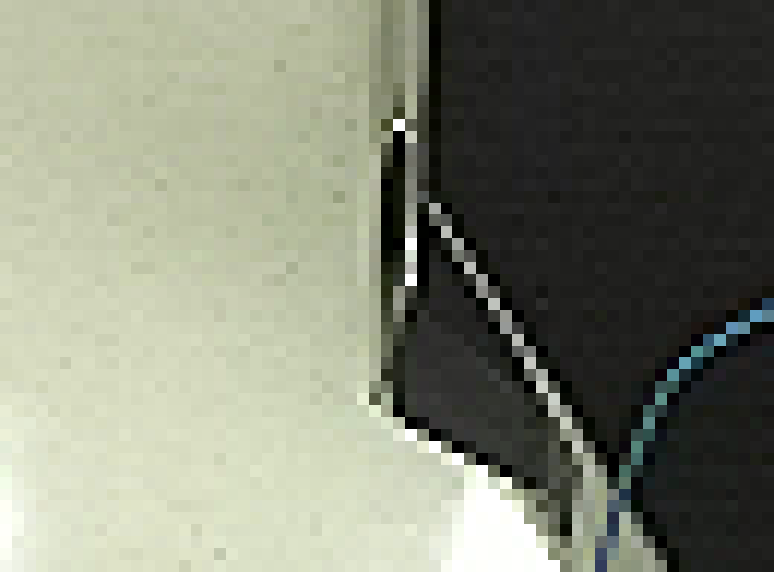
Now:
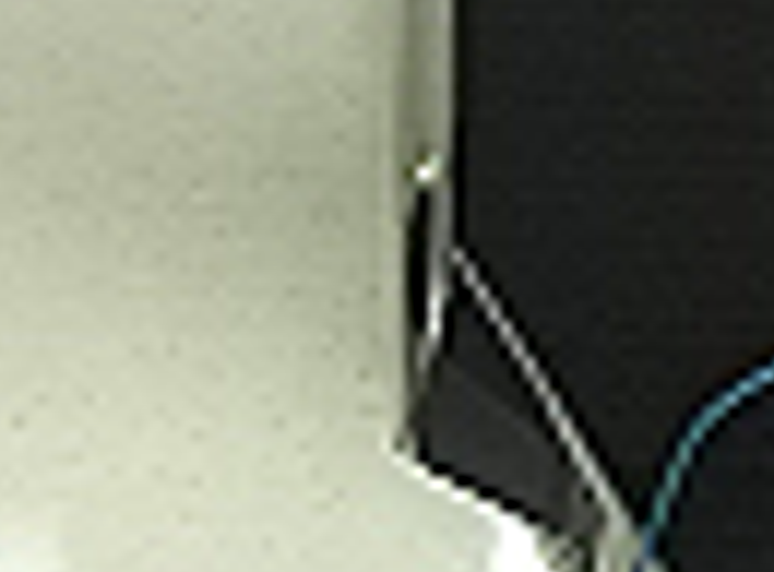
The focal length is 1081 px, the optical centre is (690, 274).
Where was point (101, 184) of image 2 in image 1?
[77, 127]
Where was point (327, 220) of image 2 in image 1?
[301, 170]
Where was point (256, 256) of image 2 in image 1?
[227, 198]
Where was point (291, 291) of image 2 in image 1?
[261, 233]
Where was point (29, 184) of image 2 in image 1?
[8, 127]
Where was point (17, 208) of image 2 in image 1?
out of view
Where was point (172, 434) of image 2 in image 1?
[143, 373]
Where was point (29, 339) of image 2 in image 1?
[5, 279]
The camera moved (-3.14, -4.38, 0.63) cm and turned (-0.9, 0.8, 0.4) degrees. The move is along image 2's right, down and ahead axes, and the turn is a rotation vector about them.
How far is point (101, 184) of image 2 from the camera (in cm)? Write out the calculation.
In image 1: (77, 127)
Lens distortion: small
Without the rotation = (77, 127) rotated by (0.9, -0.8, -0.4) degrees = (54, 113)
Disparity in y = 113 - 184 = -71 px
Pixels from centre = 113 - 274 = -161 px
Depth = (focal length · move down - pixels from centre · move ahead) / disparity = (1081 · (-4.38) - (-161) · 0.63) / (-71) = (-4734.78 - (-101.43)) / (-71) = -4633.35 / (-71) = 65.3 cm
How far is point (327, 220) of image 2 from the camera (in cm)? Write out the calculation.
In image 1: (301, 170)
Lens distortion: small
Without the rotation = (301, 170) rotated by (0.9, -0.8, -0.4) degrees = (282, 155)
Disparity in y = 155 - 220 = -65 px
Pixels from centre = 155 - 274 = -119 px
Depth = (focal length · move down - pixels from centre · move ahead) / disparity = (1081 · (-4.38) - (-119) · 0.63) / (-65) = (-4734.78 - (-74.97)) / (-65) = -4659.81 / (-65) = 71.7 cm
